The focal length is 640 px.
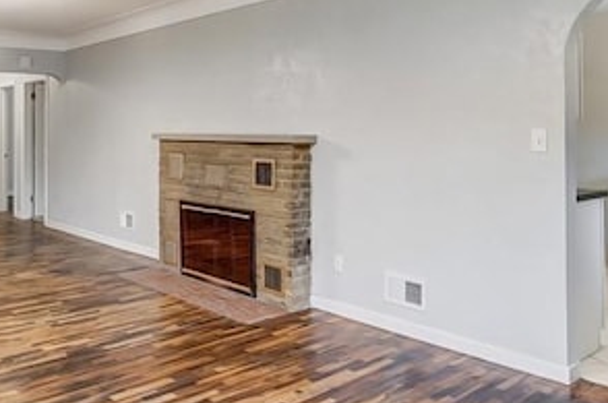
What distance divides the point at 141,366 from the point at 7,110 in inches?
295

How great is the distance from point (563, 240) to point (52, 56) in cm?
626

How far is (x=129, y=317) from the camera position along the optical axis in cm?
447

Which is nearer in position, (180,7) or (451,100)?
(451,100)

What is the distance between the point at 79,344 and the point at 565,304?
2.77 m

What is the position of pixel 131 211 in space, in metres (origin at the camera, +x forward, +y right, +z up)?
(6.77, -1.90, -0.11)

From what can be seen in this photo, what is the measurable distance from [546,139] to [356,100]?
132 centimetres

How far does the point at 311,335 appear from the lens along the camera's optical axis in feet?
14.1

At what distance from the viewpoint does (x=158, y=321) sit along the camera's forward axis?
4.40 m

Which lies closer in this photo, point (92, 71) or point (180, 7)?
point (180, 7)

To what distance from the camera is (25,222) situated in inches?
338

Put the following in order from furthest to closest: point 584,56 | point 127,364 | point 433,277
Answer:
point 584,56
point 433,277
point 127,364

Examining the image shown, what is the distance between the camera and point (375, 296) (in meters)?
4.58

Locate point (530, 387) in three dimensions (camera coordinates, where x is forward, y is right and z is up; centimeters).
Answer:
(367, 114, -95)

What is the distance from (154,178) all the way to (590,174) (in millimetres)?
4459

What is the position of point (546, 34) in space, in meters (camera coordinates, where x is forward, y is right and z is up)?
(3.63, 1.29, 0.92)

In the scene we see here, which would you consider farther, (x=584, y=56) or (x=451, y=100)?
(x=584, y=56)

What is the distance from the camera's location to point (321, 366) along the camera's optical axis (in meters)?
3.75

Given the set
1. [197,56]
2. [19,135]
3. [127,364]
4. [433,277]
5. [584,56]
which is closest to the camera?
[127,364]

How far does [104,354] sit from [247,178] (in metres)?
1.93

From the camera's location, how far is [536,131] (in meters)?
3.73

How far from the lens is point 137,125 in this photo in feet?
21.7

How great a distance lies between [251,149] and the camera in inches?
200
